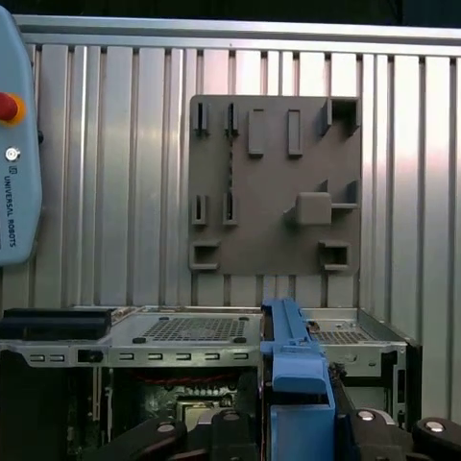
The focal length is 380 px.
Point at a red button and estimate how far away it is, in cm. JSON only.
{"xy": [0, 105], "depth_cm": 40.0}
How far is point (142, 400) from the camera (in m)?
0.445
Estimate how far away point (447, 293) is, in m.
0.470
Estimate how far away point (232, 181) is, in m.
0.455
